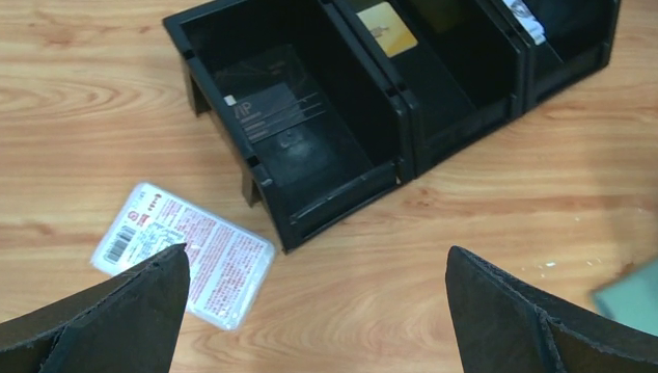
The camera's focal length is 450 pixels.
Range to the spot at pixel (395, 2)?
about 447 millimeters

how much farther is the spot at pixel (492, 212) compared to the spot at pixel (374, 352)
about 59 millimeters

Estimate depth: the spot at pixel (506, 216).
about 395 millimeters

The spot at pixel (439, 219) and the spot at pixel (183, 209): which is further from the camera?
the spot at pixel (439, 219)

